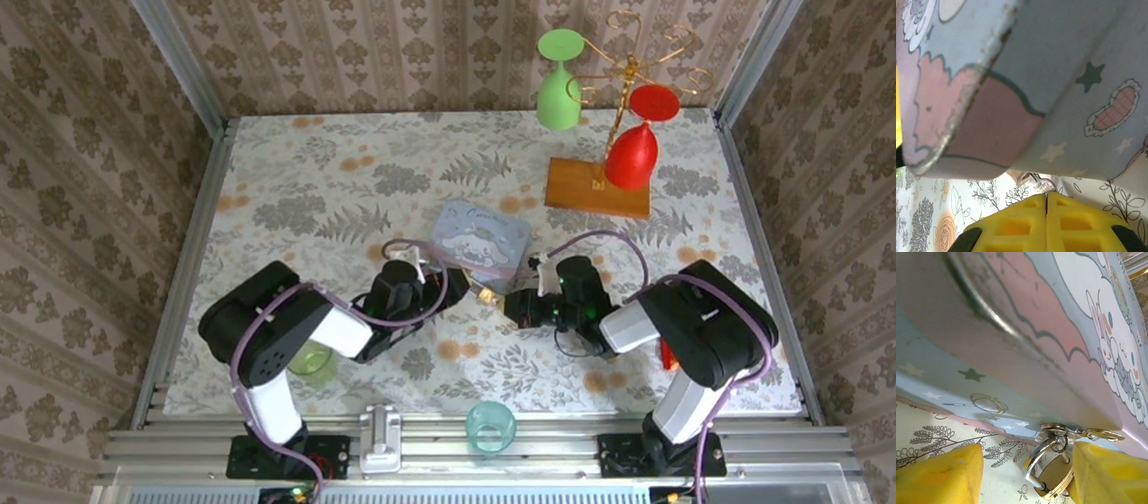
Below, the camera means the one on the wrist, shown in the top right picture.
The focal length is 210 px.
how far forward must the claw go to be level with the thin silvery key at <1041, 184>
0.019 m
